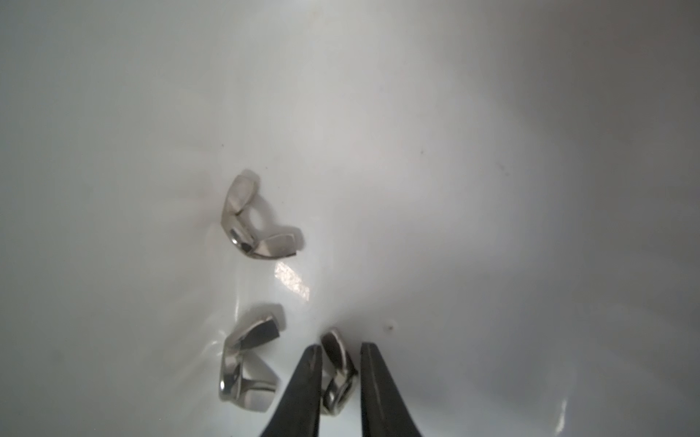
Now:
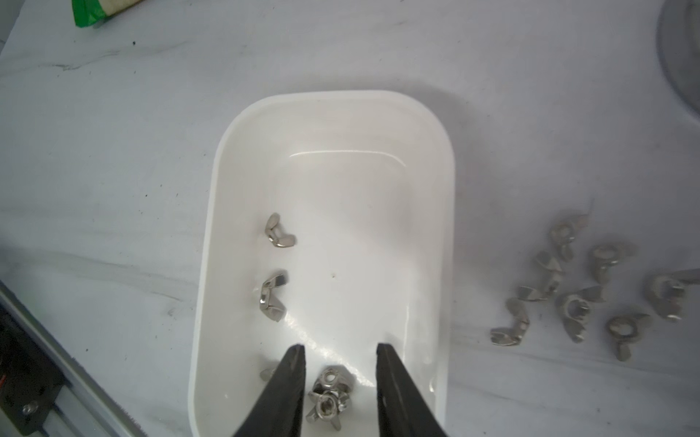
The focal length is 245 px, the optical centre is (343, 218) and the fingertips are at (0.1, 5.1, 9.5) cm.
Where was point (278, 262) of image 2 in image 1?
[261, 289]
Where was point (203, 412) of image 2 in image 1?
out of view
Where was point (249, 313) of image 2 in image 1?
[199, 396]
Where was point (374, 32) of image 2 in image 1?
out of view
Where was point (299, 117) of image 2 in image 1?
out of view
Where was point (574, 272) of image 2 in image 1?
out of view
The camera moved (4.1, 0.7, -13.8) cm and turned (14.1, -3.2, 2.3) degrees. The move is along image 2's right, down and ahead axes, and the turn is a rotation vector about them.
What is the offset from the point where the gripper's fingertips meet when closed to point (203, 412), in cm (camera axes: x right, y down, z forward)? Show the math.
Same point in image 1: out of view, so can't triangulate
Depth by eye ≈ 18.0 cm
Right of the camera ≈ -10.3 cm
Down from the camera ≈ 13.3 cm
From the fingertips = (right, down, depth) - fingertips = (-10.3, 13.3, 18.0) - (0.1, 5.1, 9.5) = (-10.4, 8.2, 8.5) cm
Would the fingertips close on that exact spot? no
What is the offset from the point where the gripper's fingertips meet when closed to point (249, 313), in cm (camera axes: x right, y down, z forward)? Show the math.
Same point in image 1: (199, 396)
Lens distortion: small
Corrected for the turn = (199, 396) rotated by (-14.1, 3.2, -2.3) degrees = (193, 509)
Disparity in y = 509 - 313 = 196 px
Pixels from centre = 509 - 218 = 291 px
Depth = (focal length · move down - pixels from centre · move ahead) / disparity = (245 · 0.7 - 291 · (-13.8)) / 196 = (171.5 - (-4015.8)) / 196 = 4187.3 / 196 = 21.4 cm
Right of the camera ≈ -8.2 cm
Down from the camera ≈ 7.7 cm
From the fingertips = (right, down, depth) - fingertips = (-8.2, 7.7, 21.4) - (0.1, 5.1, 9.5) = (-8.3, 2.6, 11.9) cm
Would the fingertips close on that exact spot? no
